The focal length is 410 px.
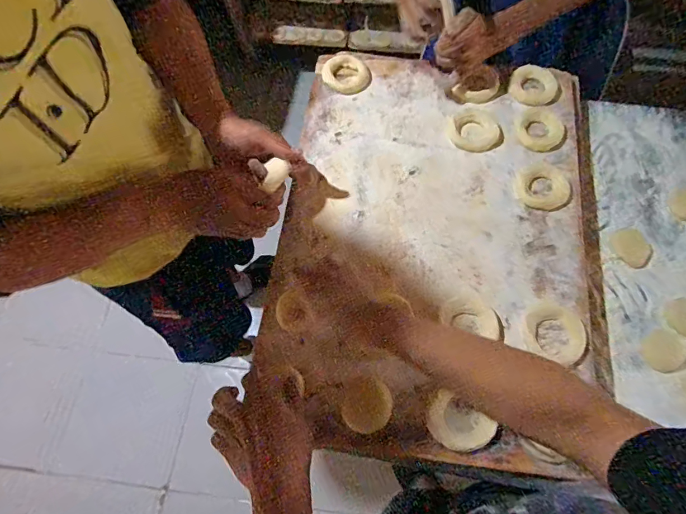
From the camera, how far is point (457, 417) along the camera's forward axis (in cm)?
47.6

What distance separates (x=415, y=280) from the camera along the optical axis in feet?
1.807

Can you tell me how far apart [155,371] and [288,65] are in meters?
1.399

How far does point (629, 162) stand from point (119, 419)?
1.735 m

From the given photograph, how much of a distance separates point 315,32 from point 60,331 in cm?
153.6

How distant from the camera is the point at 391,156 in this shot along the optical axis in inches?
24.88

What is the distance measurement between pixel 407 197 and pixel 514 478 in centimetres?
38.6

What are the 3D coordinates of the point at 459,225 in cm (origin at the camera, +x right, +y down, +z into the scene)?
(16.9, -4.6, 57.6)

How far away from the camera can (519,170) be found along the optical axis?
59.9 centimetres

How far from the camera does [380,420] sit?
1.579 feet

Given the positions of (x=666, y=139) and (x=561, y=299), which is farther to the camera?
(x=666, y=139)

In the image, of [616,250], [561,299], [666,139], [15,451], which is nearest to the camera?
[561,299]

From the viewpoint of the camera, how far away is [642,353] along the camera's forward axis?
54.7 centimetres

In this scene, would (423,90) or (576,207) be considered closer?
(576,207)

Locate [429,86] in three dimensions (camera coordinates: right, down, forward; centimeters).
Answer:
(14.5, -28.4, 67.0)

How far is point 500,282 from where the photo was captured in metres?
0.539

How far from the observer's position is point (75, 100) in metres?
0.473

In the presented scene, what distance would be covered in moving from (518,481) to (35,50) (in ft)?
2.228

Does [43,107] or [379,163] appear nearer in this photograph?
[43,107]

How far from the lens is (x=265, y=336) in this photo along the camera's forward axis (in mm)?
528

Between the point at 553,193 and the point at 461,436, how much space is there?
36.4cm

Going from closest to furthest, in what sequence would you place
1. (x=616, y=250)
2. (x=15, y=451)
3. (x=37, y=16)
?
(x=37, y=16) → (x=616, y=250) → (x=15, y=451)

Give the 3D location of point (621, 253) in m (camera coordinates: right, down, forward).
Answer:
(0.434, -0.006, 0.603)
